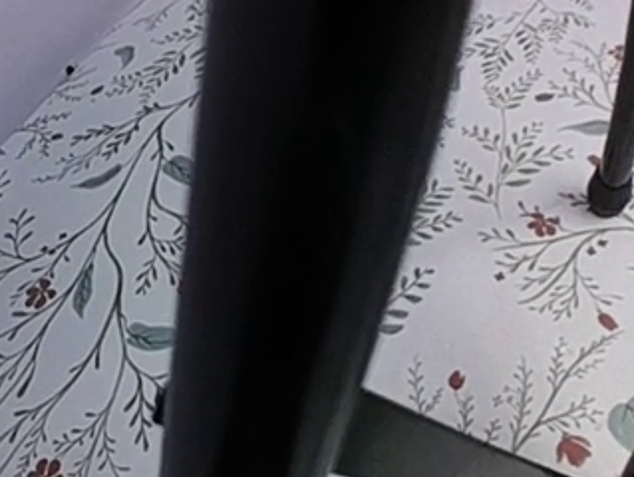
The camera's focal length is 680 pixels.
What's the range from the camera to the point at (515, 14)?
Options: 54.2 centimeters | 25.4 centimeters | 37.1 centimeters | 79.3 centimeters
37.1 centimeters

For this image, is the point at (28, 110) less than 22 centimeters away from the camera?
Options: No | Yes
No

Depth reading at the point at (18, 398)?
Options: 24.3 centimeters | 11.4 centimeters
24.3 centimeters

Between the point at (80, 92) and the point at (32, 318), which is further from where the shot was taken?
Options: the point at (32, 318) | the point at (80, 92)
the point at (80, 92)

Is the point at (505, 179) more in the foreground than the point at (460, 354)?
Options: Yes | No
No

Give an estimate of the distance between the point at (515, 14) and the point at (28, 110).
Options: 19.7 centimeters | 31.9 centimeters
31.9 centimeters

